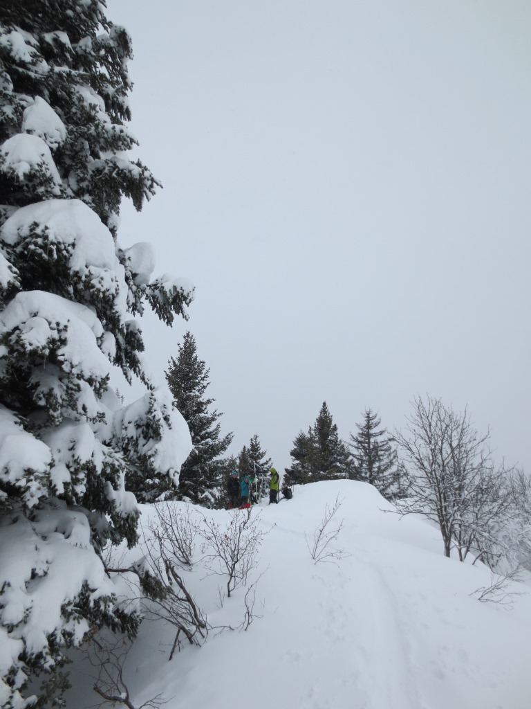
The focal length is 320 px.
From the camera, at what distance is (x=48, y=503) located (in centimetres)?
350

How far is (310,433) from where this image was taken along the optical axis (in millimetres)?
29578

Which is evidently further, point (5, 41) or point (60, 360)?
point (5, 41)

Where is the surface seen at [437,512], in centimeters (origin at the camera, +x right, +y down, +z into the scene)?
(516, 474, 972)

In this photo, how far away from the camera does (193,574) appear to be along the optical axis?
5816mm

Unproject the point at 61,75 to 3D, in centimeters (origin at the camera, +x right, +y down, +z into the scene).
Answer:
(-261, -356, 414)

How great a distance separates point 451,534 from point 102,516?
384 inches

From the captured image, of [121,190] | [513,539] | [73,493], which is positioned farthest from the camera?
[513,539]

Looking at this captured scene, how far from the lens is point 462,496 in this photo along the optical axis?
31.0 feet

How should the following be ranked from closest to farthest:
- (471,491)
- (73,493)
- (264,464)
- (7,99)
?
(73,493), (7,99), (471,491), (264,464)

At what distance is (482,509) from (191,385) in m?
12.8

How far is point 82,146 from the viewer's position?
436cm

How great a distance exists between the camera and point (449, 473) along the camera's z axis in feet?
33.0

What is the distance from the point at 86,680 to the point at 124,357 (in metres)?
4.39

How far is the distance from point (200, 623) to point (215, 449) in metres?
11.6

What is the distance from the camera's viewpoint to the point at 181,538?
20.0ft

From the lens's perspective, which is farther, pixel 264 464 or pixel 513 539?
pixel 264 464

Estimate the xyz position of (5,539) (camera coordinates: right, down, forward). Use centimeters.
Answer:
(-239, 169, 297)

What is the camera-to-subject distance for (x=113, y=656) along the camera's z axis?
4.74m

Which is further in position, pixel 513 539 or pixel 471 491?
pixel 513 539

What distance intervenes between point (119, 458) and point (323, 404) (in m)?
26.1

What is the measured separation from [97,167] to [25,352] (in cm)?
308

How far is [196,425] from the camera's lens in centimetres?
1592
